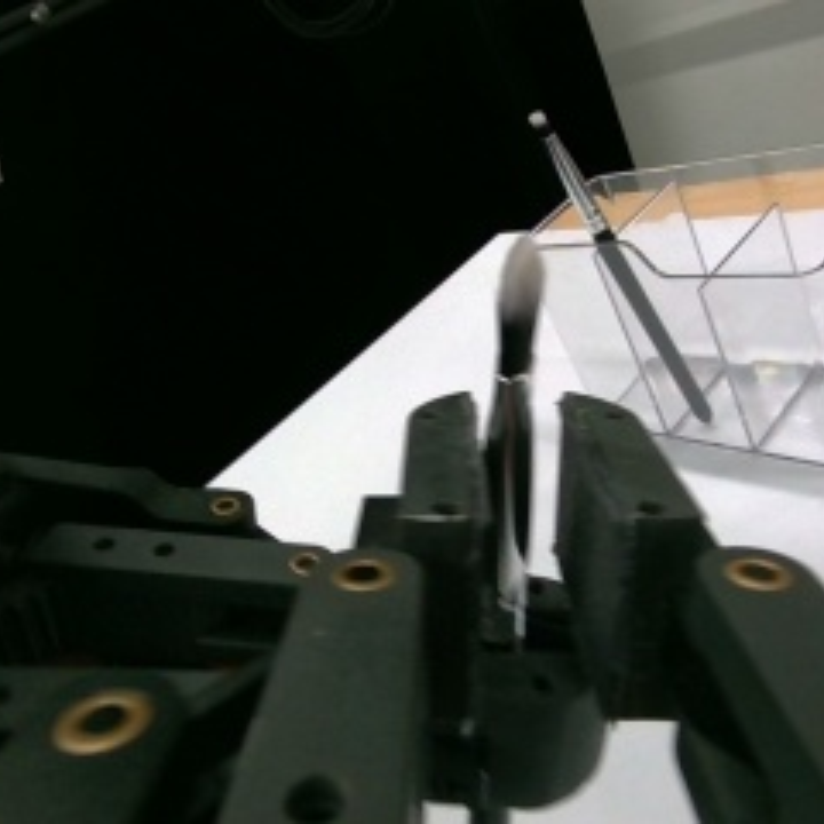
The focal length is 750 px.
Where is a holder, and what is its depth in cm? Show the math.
Location: (757, 245)
Endpoints: (707, 163), (748, 452)
Size in pixels = √((748 - 707)² + (452 - 163)²) = 292 px
Real size ≈ 11.7 cm
Depth = focal length × real size / size in pixels = 750 × 11.7 / 292 = 30.1 cm
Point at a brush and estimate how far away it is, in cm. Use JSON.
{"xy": [605, 242], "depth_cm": 27.8}
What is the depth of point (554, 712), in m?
0.08
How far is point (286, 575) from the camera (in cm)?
11.8
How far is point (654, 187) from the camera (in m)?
0.32
